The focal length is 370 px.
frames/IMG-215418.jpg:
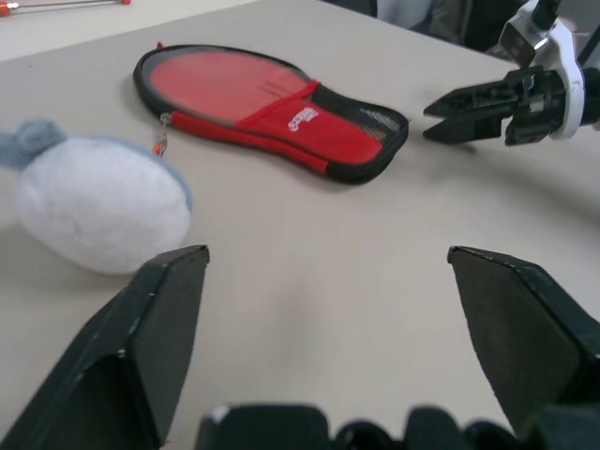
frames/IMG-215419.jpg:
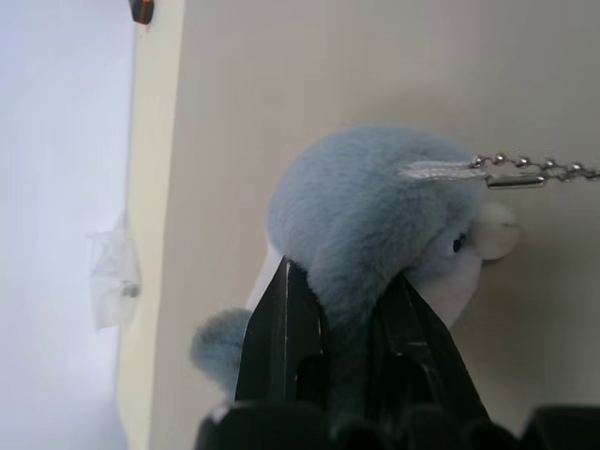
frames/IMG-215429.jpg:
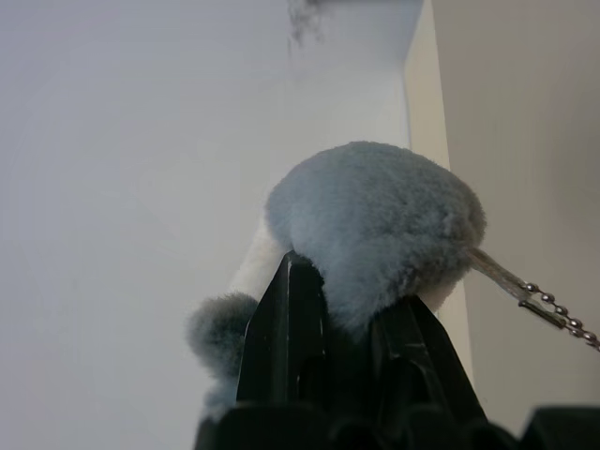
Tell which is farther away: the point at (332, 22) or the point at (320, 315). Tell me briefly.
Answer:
The point at (332, 22) sits farther back.
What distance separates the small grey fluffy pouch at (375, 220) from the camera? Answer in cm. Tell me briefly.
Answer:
Its depth is about 7.4 centimeters.
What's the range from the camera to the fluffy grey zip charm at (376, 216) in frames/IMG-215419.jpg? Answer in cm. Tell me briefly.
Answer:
It's roughly 6.8 centimeters from the lens.
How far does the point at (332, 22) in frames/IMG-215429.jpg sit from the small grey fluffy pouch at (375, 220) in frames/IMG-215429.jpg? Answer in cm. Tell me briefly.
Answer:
Close to 64.6 centimeters.
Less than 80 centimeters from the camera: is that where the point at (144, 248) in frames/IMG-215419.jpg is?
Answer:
Yep.
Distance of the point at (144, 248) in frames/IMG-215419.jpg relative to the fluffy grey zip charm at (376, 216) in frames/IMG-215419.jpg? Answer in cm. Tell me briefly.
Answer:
Around 48.4 centimeters, point to point.
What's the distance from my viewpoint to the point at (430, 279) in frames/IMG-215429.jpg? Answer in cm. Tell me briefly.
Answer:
Roughly 7.4 centimeters.
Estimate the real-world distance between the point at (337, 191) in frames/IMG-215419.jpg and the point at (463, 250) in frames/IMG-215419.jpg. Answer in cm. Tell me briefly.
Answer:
~3.6 centimeters
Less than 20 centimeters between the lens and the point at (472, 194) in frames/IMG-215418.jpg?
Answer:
Nope.
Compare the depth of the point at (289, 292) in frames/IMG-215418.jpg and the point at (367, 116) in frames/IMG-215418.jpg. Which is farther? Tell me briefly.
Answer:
Looks like the point at (367, 116) in frames/IMG-215418.jpg.
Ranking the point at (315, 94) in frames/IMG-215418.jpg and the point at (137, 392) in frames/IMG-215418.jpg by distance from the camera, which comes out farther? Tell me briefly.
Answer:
The point at (315, 94) in frames/IMG-215418.jpg, by depth.
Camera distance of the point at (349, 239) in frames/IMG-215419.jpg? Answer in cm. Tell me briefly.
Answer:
Close to 6.7 centimeters.
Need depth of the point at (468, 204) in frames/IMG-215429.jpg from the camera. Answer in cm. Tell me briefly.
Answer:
Approximately 7.9 centimeters.
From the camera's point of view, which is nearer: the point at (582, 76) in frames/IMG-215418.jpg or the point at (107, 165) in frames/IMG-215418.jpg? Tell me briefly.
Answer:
the point at (107, 165) in frames/IMG-215418.jpg
